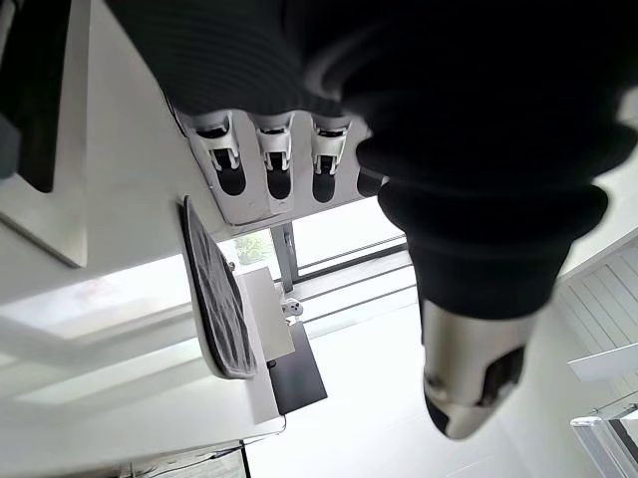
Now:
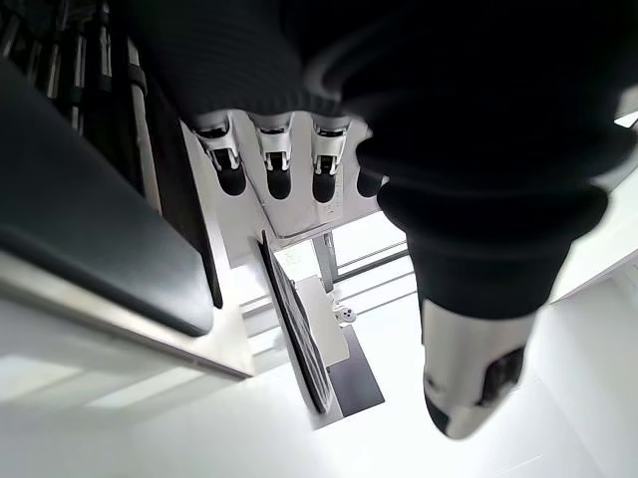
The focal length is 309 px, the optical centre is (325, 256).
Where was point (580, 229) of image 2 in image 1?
on the gripper
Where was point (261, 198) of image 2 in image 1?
[210, 181]
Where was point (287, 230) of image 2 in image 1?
[238, 217]
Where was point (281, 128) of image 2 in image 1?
on the gripper
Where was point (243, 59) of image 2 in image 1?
on the gripper
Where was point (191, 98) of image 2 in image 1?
on the gripper
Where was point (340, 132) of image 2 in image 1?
on the gripper
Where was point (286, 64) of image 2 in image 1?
on the gripper
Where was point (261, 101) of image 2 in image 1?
on the gripper
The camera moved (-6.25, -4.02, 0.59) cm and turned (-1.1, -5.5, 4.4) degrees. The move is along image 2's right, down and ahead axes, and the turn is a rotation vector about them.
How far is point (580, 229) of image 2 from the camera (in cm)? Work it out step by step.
Same point in image 1: it moves with the camera, so can't triangulate
Depth ≈ 5.1 cm
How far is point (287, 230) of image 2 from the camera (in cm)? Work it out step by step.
Same point in image 1: (238, 217)
Lens distortion: small
Without the rotation = (238, 217) rotated by (1.1, 5.5, -4.4) degrees = (266, 217)
Shift in x = 266 − 287 = -21 px
Pixels from centre = 266 − 325 = -59 px
Depth = (focal length × move right − pixels from centre × move ahead) / shift = (309 × (-6.25) − (-59) × 0.59) / (-21) = (-1931.25 − (-34.81)) / (-21) = -1896.44 / (-21) = 90.3 cm
